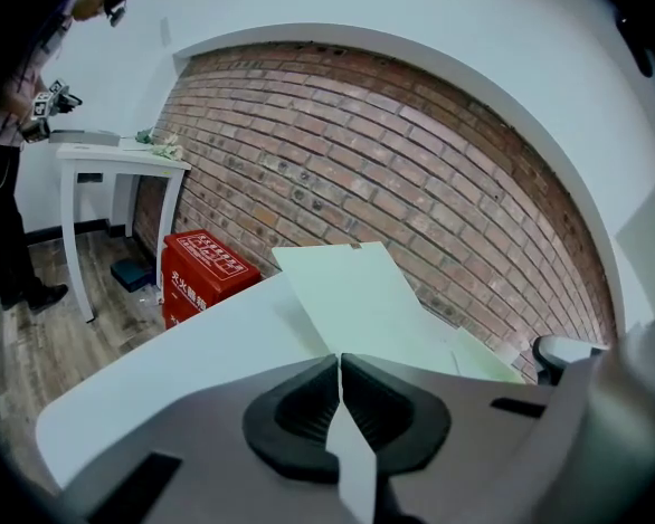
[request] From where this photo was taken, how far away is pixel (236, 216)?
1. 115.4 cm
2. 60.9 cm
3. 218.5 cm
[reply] 2.
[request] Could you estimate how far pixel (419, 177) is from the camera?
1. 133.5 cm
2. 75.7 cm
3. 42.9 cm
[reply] 3.
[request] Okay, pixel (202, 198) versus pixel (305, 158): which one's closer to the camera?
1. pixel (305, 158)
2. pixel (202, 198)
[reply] 1.
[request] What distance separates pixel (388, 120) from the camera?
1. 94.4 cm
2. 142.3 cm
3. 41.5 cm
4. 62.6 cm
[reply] 3.
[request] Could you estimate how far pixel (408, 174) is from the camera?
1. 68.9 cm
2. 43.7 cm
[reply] 2.
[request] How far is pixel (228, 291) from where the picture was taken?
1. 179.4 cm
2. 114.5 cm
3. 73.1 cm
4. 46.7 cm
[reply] 4.
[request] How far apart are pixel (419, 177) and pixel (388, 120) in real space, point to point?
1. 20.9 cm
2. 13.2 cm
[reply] 1.
